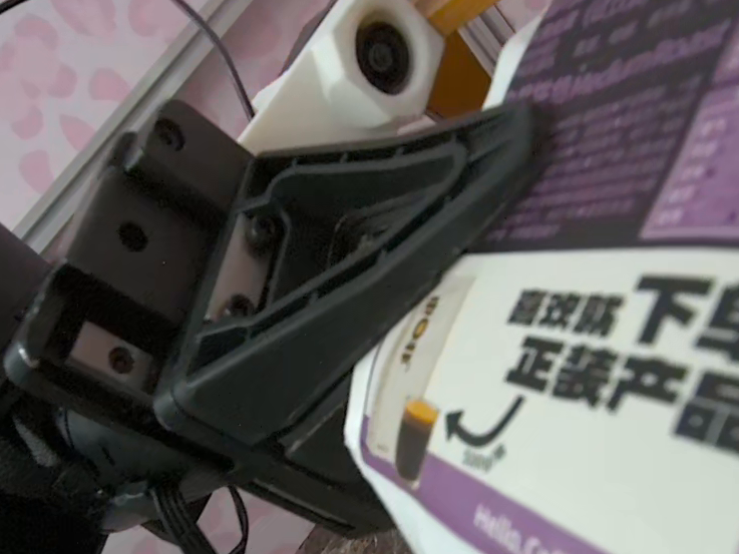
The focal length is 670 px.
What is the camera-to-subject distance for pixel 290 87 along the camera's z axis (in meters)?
0.195

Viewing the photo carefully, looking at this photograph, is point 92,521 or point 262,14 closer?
point 92,521

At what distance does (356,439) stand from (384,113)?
99mm

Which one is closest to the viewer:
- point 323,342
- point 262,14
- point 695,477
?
point 695,477

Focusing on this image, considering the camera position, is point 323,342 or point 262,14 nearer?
point 323,342

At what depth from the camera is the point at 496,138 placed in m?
0.119

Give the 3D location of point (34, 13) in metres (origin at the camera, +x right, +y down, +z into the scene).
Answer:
(-0.310, -0.221, 0.666)

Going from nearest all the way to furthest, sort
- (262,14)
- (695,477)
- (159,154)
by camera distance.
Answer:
(695,477), (159,154), (262,14)

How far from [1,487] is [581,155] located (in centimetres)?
19.6

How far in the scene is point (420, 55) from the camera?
20.3cm

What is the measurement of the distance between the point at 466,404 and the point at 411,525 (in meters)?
0.020

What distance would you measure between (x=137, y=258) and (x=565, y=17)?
3.69 inches

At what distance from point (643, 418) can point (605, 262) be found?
0.074 ft

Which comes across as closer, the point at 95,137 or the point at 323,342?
the point at 323,342

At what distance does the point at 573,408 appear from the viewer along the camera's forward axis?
80mm

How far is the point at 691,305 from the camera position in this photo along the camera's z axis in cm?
7.3

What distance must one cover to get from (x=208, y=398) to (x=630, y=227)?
0.083 meters

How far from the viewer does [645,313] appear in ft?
0.256

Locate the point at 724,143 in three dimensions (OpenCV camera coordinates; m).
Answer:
(0.041, -0.014, 0.081)

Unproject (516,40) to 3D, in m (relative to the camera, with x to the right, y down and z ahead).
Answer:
(0.029, -0.042, 0.139)

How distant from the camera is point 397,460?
106mm

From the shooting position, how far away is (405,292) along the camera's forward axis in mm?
119

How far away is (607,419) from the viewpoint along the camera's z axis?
75 mm
